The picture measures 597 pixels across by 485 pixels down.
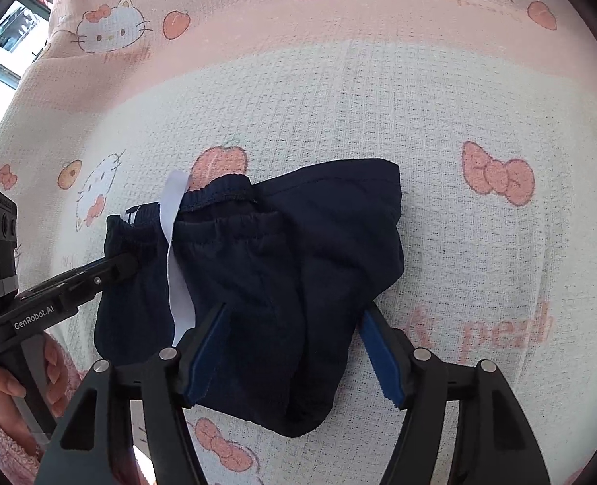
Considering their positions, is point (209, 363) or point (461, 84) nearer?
point (209, 363)

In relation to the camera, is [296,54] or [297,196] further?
[296,54]

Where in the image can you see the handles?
(30,380)

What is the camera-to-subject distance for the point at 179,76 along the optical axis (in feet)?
0.81

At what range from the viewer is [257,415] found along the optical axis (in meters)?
0.10

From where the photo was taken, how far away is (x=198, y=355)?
73mm

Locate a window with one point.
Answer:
(10, 35)

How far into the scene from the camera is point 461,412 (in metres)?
0.05

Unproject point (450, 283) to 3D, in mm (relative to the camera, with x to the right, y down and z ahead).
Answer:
(82, 22, 113)

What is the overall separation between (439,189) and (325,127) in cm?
8.6

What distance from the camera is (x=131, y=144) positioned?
244 mm

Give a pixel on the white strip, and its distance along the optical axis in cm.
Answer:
(177,270), 12.7 cm

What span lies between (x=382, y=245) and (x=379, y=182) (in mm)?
31

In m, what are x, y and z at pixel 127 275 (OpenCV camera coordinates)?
(-0.117, 0.022, 0.138)

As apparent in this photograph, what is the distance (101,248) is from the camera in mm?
215

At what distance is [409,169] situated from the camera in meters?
0.13

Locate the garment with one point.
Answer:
(277, 262)

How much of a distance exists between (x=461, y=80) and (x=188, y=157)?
23.9 cm

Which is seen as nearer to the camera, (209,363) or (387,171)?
(209,363)

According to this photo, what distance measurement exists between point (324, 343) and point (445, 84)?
19.6cm

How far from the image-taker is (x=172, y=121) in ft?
0.72
